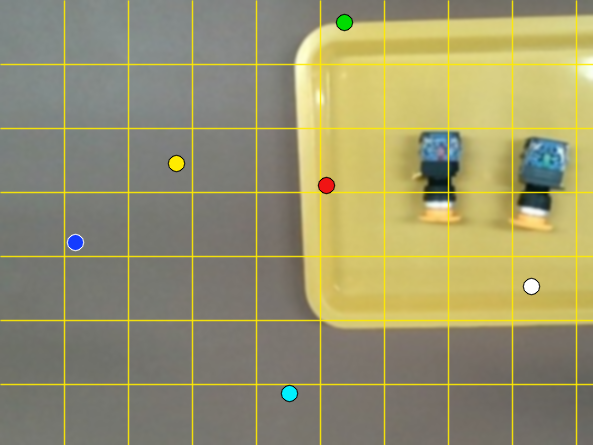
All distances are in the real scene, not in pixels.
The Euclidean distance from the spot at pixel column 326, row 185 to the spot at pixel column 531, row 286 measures 210 mm.
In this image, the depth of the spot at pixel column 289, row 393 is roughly 608 mm.
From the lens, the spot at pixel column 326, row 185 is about 570 mm away.
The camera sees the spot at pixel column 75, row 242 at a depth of 623 mm.
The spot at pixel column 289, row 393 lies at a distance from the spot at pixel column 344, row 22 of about 347 mm.
